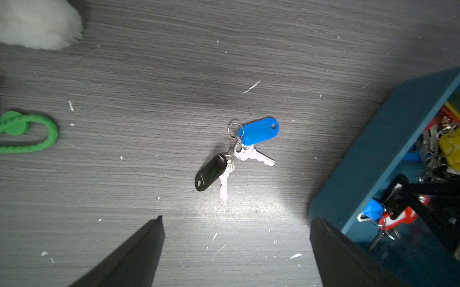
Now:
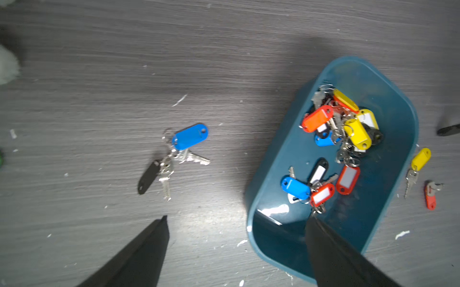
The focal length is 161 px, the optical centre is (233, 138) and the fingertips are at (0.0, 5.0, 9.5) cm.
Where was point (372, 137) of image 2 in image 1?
out of view
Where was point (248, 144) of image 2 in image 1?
[320, 147]
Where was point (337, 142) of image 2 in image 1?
[425, 159]
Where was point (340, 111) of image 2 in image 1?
[438, 123]
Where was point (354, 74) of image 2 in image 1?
out of view
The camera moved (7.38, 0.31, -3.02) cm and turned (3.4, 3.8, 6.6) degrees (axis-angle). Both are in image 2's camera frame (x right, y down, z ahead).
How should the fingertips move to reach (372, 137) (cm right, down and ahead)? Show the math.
Same point in image 1: out of view, so can't triangulate
Depth ≈ 24.3 cm
Right of the camera = (x − centre x) × depth ÷ focal length = (372 − 233) × 24.3 ÷ 161 = 21.0 cm
Down from the camera = (y − centre y) × depth ÷ focal length = (137 − 138) × 24.3 ÷ 161 = -0.2 cm
From the fingertips = (right, down, depth) − fingertips = (21.0, -0.2, 24.3) − (0.0, 5.0, 9.5) = (21.0, -5.2, 14.8) cm
Between the fingers? no
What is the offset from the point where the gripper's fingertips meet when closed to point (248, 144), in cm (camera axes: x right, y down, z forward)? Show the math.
Same point in image 1: (320, 147)
Lens distortion: small
Corrected for the turn = (320, 147) rotated by (-3.4, -3.8, -6.6) degrees = (308, 147)
Disparity in x = 308 − 248 = 60 px
Pixels from centre = 308 − 233 = 75 px
Depth = (focal length × move right − pixels from centre × move ahead) ÷ disparity = (161 × 7.38 − 75 × (-3.02)) ÷ 60 = (1188.18 − (-226.5)) ÷ 60 = 1414.68 ÷ 60 = 23.6 cm
Right of the camera = (x − centre x) × depth ÷ focal length = (248 − 233) × 23.6 ÷ 161 = 2.2 cm
Down from the camera = (y − centre y) × depth ÷ focal length = (144 − 138) × 23.6 ÷ 161 = 0.9 cm
From the fingertips = (right, down, depth) − fingertips = (2.2, 0.9, 23.6) − (0.0, 5.0, 9.5) = (2.2, -4.1, 14.1) cm
Between the fingers? no
